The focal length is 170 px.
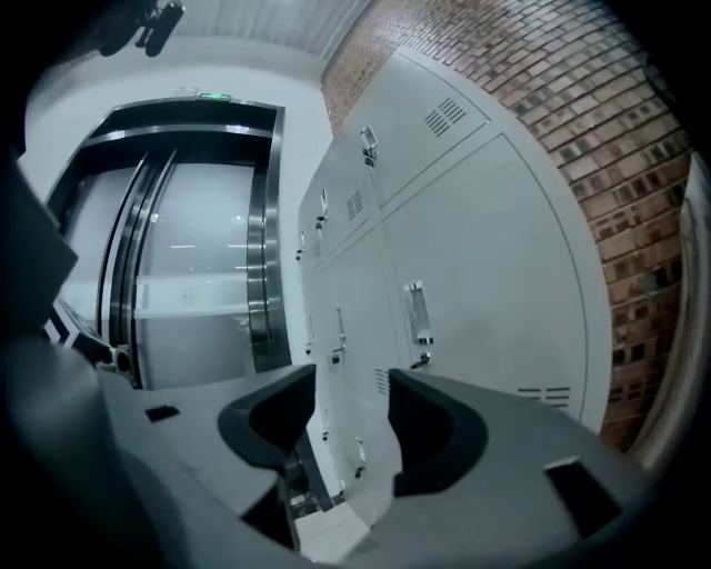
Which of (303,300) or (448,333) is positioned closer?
(448,333)

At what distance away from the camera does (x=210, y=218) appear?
2.822ft

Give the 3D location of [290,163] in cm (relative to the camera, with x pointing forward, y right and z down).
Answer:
(105.6, -48.5, -88.8)

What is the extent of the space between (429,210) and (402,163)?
0.125 meters

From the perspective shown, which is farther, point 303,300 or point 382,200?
point 303,300

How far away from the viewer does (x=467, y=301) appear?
0.663 ft

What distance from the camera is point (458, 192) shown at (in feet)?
0.663

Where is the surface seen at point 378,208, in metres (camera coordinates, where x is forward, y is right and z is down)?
(0.348, 0.050, -0.163)

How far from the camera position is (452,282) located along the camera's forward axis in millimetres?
220

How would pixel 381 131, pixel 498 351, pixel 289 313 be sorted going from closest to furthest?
pixel 498 351 < pixel 381 131 < pixel 289 313

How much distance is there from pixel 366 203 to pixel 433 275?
24.8cm

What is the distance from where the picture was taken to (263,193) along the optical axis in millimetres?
1095

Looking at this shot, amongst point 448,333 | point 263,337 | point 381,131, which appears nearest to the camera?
point 448,333

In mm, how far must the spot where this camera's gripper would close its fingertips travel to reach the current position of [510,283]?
202

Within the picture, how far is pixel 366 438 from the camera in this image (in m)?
0.397

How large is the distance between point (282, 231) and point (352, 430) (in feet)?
3.208

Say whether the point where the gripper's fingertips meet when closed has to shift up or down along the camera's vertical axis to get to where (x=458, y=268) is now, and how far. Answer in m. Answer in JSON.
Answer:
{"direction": "up", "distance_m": 0.072}

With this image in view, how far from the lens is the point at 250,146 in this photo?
101.3cm

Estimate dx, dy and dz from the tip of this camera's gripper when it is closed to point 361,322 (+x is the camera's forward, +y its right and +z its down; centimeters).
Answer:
(30.6, 2.3, 4.9)

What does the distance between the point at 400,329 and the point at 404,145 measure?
365mm

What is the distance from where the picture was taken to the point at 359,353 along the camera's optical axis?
0.422 m

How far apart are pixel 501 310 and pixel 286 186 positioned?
4.045ft

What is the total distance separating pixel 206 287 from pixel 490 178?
3.949 feet

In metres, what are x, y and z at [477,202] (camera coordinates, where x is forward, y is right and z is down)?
(0.182, 0.162, -0.106)

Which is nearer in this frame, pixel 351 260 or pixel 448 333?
pixel 448 333

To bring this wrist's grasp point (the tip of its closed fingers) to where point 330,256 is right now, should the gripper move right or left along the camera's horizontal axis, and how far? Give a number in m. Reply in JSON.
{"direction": "left", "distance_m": 0.076}

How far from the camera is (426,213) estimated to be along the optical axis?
0.825 feet
